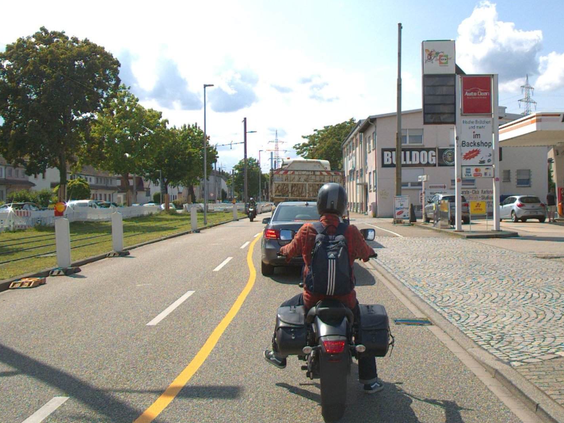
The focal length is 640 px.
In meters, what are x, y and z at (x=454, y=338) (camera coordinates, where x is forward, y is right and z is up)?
(7.20, 1.96, -1.38)

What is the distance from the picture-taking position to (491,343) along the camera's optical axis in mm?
6712

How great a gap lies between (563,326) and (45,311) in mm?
7048

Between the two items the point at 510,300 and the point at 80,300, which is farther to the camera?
the point at 80,300

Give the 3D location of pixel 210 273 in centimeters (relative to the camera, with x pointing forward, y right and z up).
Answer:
(1348, -148, -123)

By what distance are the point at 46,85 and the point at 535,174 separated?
4263cm

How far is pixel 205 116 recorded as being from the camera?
137 feet

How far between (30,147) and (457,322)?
39624mm

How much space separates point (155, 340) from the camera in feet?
23.5

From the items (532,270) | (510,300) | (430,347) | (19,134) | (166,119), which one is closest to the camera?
(430,347)

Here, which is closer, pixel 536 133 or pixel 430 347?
pixel 430 347

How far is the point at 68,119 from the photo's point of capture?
42.6m

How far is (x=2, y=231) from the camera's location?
32.6 m

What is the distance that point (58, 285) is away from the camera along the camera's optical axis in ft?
41.3

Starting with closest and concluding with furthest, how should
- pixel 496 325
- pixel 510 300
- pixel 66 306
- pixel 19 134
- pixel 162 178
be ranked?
pixel 496 325, pixel 510 300, pixel 66 306, pixel 19 134, pixel 162 178

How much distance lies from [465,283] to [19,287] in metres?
8.28

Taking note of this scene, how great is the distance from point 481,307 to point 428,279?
3224mm

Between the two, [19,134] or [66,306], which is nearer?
[66,306]

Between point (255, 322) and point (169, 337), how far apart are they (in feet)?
4.10

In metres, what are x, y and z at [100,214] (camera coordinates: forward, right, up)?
(48.16, -13.40, -0.22)

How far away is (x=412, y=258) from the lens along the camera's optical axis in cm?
1604

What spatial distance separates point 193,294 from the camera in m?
10.6

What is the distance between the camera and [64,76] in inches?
1570
